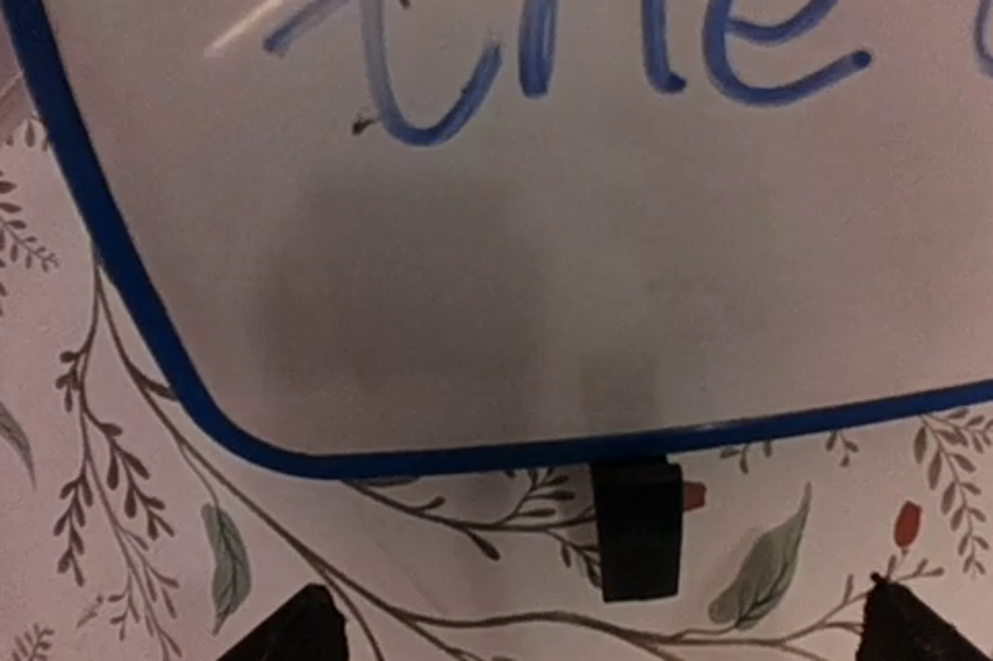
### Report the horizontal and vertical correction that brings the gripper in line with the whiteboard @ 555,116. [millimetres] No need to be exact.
left 5 mm / up 70 mm

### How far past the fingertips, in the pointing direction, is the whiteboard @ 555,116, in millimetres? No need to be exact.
13 mm

